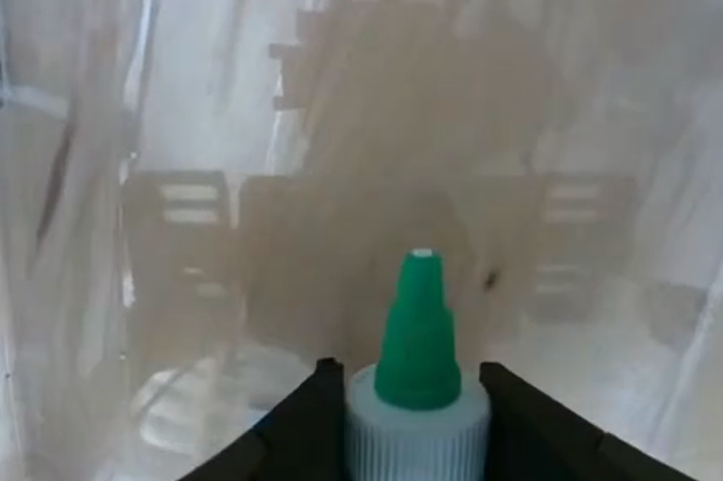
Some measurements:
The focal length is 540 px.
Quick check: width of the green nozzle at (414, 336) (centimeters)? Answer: 1.1 centimeters
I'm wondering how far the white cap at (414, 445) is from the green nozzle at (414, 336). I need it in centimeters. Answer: 1.7 centimeters
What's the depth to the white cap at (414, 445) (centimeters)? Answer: 8.3 centimeters
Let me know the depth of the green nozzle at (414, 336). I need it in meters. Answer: 0.087 meters
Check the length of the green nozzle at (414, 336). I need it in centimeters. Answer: 2.6 centimeters
